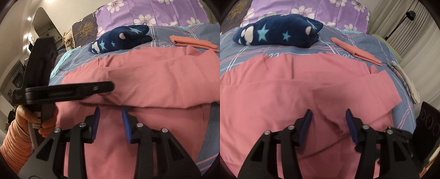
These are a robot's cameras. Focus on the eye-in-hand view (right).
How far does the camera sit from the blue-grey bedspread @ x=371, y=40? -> 59.5 centimetres
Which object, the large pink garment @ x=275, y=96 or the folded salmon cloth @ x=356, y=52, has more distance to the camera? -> the folded salmon cloth
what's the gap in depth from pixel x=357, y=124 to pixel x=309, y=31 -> 8.1 centimetres
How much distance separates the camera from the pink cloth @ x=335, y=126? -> 12.0 centimetres
